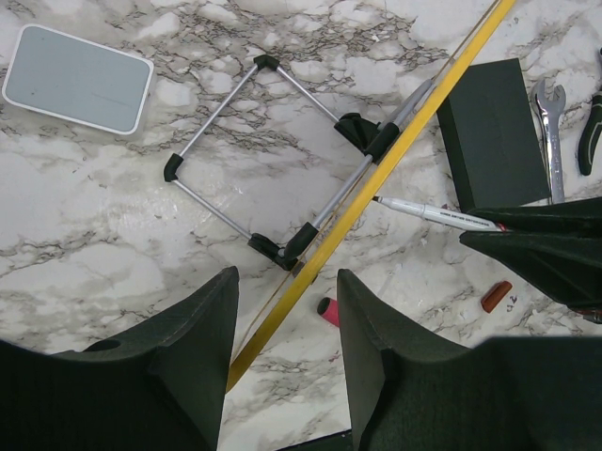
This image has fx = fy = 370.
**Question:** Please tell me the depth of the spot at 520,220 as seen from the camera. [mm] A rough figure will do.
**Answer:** ~222mm

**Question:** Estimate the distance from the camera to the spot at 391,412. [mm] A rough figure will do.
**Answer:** ~63mm

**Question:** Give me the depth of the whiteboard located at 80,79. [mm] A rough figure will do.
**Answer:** ~307mm

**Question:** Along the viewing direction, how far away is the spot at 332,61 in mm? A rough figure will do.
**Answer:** ~376mm

